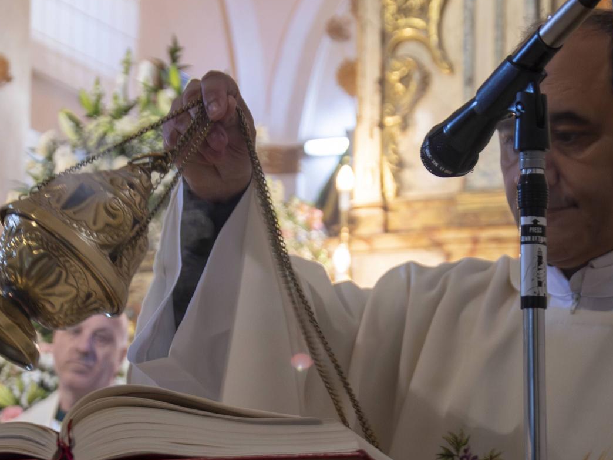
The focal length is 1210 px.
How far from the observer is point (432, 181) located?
19.2 feet

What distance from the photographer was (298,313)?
215 centimetres

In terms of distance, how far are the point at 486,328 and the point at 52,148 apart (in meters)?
4.10

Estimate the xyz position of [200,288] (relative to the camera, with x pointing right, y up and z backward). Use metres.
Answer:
(-0.19, -0.11, -2.21)

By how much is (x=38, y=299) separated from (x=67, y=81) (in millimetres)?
8711

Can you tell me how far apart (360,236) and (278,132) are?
5873 mm

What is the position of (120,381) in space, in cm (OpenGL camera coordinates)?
(-78, -64, -506)

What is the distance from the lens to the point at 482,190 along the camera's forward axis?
5678 millimetres

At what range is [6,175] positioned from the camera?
8.18 m

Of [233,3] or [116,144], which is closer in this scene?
[116,144]

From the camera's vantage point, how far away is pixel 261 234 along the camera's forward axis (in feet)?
7.36

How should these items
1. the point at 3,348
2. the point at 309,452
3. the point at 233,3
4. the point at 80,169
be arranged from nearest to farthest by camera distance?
the point at 309,452 → the point at 3,348 → the point at 80,169 → the point at 233,3

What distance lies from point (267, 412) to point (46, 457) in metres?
0.24

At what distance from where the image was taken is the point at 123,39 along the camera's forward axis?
437 inches

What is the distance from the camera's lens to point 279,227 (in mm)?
2071

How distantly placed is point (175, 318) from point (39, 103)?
7725 mm

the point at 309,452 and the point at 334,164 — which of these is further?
the point at 334,164

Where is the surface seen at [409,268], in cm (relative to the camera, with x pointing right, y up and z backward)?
(22, -8, -258)

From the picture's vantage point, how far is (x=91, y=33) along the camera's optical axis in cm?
1063

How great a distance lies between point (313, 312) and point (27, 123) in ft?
22.1

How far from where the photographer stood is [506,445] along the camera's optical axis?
2.16 m

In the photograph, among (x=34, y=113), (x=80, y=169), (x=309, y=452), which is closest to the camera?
(x=309, y=452)

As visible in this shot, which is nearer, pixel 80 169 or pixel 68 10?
pixel 80 169
